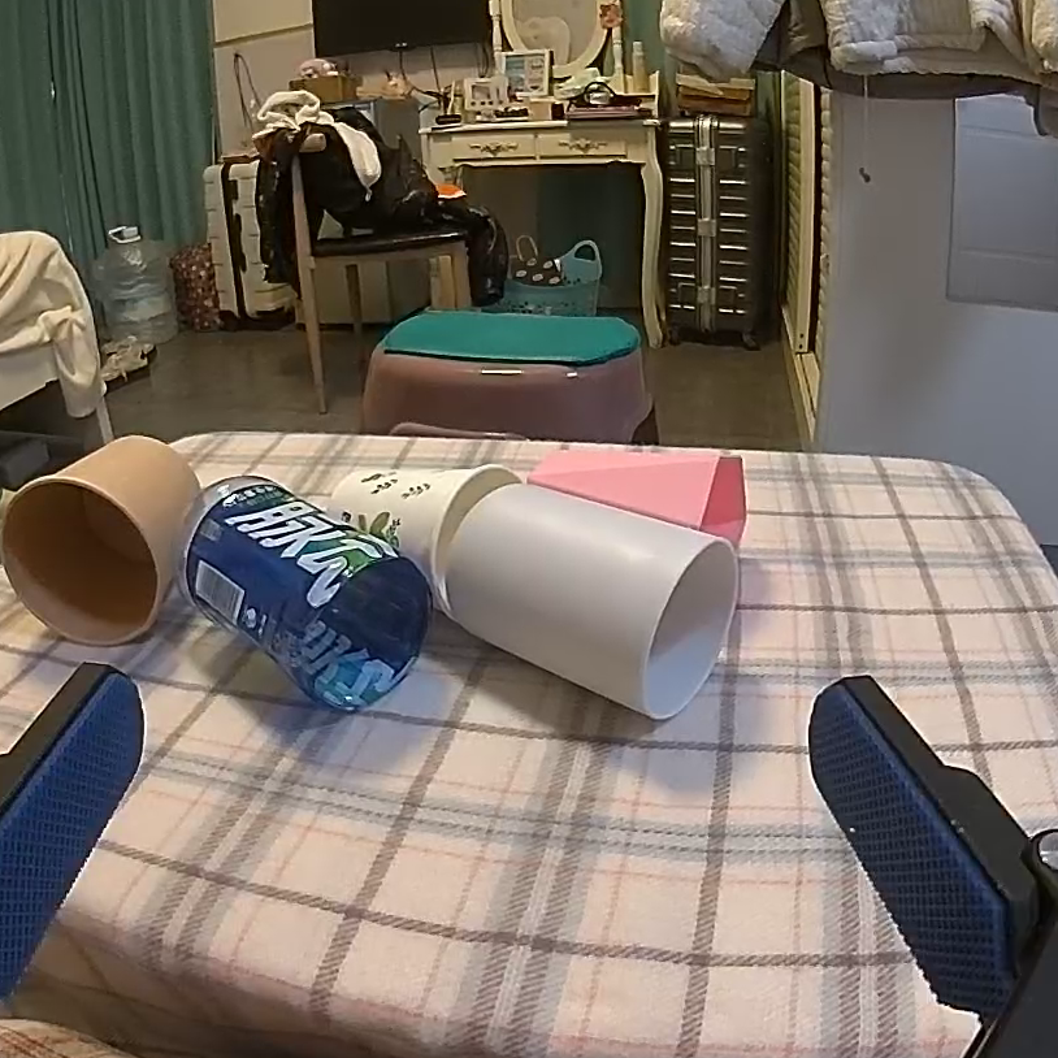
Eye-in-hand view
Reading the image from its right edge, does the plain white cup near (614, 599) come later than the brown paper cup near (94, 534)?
no
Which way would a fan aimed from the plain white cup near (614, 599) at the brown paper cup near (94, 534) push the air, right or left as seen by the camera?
left
